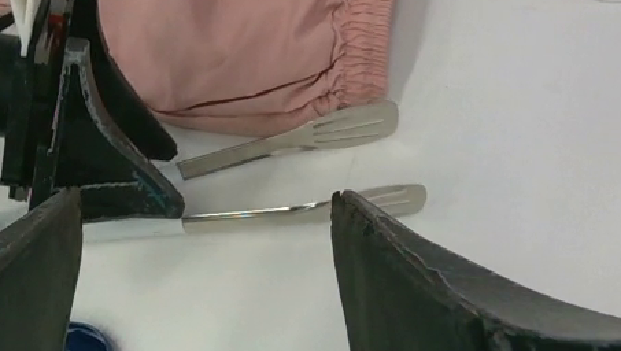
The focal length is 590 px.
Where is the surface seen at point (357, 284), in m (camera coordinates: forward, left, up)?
(0.126, -0.009, -0.022)

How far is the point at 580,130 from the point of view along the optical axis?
16.25 inches

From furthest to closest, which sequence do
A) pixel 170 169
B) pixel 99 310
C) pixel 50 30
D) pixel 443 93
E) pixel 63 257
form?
pixel 443 93, pixel 170 169, pixel 99 310, pixel 50 30, pixel 63 257

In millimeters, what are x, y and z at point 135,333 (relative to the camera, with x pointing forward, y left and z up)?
(349, 105, -95)

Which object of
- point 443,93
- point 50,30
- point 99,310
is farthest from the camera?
point 443,93

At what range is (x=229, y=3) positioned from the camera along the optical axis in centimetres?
42.8

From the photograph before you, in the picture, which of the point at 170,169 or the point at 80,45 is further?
the point at 170,169

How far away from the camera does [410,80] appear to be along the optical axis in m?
0.43

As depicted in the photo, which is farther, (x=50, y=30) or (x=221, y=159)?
(x=221, y=159)

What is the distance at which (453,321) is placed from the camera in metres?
0.08

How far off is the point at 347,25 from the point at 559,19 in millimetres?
163

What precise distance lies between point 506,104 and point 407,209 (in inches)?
4.17

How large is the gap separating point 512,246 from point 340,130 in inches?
4.90

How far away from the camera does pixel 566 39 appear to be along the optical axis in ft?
1.47

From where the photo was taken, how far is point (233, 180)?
1.301ft

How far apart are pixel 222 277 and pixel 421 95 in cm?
18.7

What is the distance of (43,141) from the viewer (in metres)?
0.27

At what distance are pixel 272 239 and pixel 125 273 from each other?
95 mm

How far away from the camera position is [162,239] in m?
0.38

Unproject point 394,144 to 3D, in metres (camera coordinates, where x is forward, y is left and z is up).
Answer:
(0.409, -0.054, 0.021)

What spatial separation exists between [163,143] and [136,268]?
0.08 m

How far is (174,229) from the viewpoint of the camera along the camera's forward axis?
0.38m

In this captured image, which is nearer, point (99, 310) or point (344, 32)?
point (99, 310)
